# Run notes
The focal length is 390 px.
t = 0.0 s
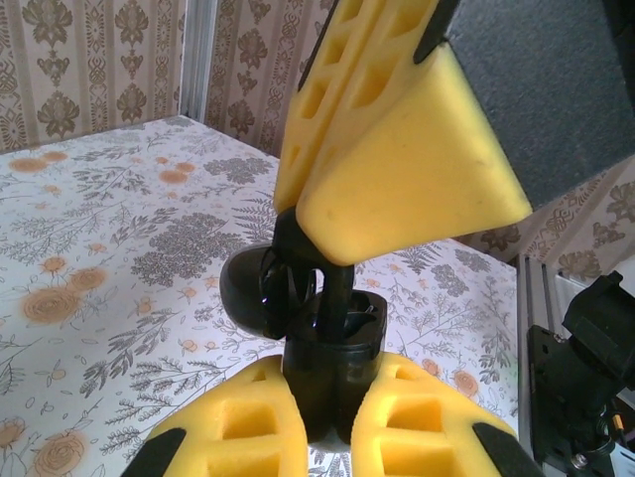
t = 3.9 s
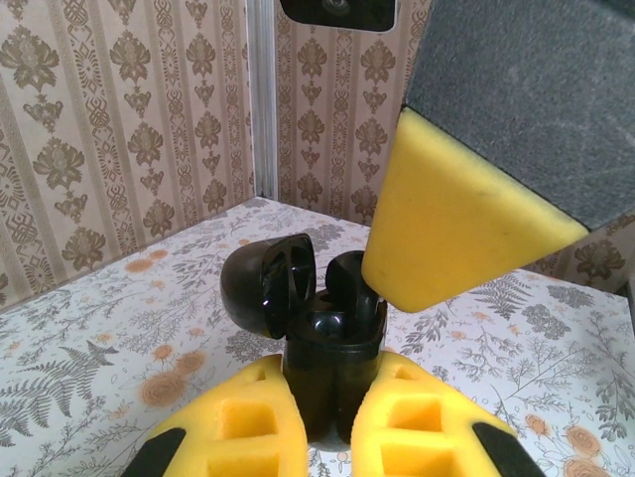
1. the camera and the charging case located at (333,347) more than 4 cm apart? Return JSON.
{"estimate": true}
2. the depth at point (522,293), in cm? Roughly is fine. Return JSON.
{"estimate_cm": 57}
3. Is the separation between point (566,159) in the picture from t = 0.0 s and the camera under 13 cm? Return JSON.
{"estimate": true}
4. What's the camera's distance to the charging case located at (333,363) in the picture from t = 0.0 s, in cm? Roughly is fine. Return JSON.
{"estimate_cm": 8}
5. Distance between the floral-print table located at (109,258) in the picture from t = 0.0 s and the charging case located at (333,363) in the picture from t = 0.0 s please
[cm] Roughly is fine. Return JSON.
{"estimate_cm": 41}
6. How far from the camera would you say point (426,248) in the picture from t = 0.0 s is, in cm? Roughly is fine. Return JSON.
{"estimate_cm": 61}
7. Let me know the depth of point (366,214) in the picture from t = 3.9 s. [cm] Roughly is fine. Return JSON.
{"estimate_cm": 83}
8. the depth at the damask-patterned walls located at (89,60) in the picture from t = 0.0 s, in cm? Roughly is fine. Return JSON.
{"estimate_cm": 61}
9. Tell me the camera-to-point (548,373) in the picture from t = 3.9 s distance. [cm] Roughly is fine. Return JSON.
{"estimate_cm": 43}
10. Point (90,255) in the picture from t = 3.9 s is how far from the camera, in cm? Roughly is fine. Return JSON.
{"estimate_cm": 62}
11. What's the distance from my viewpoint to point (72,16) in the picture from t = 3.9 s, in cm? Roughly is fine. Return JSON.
{"estimate_cm": 51}
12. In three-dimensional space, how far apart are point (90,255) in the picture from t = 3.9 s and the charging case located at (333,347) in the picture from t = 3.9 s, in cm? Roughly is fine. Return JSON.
{"estimate_cm": 66}
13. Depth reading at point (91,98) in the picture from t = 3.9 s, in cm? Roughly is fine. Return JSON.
{"estimate_cm": 56}
